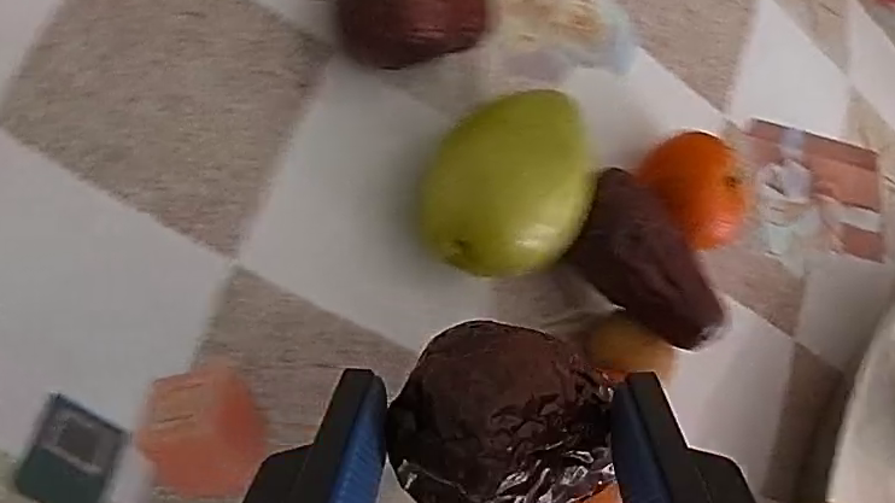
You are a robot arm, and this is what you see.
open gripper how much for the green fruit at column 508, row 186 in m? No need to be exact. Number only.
0.04
